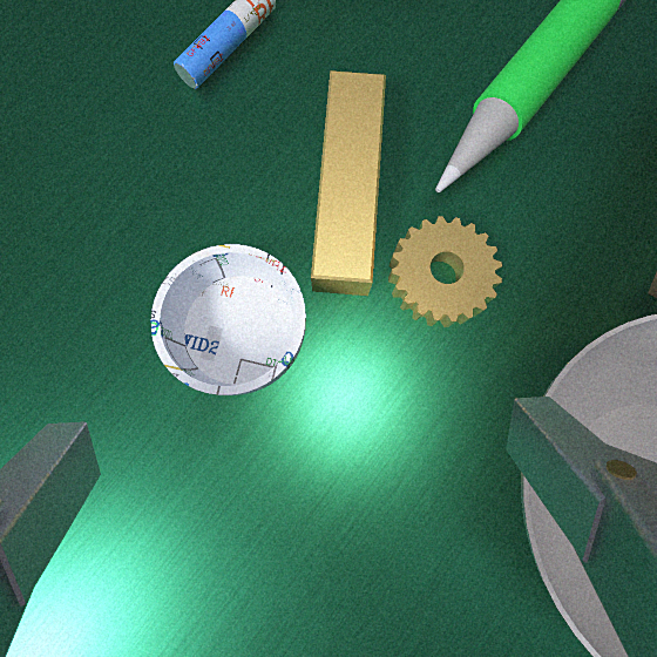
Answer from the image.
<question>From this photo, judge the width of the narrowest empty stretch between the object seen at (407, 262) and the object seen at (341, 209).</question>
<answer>Approx. 6 mm</answer>
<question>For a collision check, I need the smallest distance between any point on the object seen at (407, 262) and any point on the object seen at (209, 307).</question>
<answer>Approx. 29 mm</answer>
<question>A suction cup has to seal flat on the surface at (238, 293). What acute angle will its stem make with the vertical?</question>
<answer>Approx. 0 degrees</answer>
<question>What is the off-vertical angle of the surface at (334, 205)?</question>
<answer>Approx. 90 degrees</answer>
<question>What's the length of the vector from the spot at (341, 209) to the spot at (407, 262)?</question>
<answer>Approx. 26 mm</answer>
